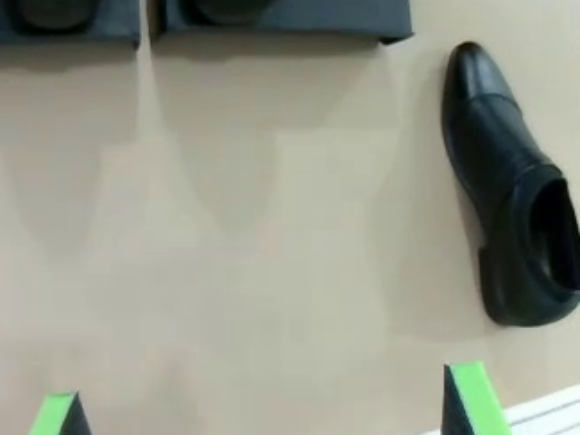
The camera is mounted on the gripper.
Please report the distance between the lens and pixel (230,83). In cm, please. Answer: 54.2 cm
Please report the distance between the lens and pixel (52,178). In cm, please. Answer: 47.8 cm
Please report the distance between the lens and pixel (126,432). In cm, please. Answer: 45.8 cm
